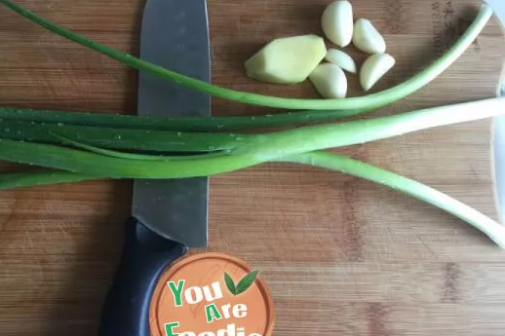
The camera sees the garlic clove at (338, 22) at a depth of 57.3 cm.
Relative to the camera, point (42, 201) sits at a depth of 56.8 cm.
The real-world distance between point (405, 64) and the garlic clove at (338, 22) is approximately 5.2 cm.
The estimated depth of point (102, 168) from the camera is 52.8 cm.
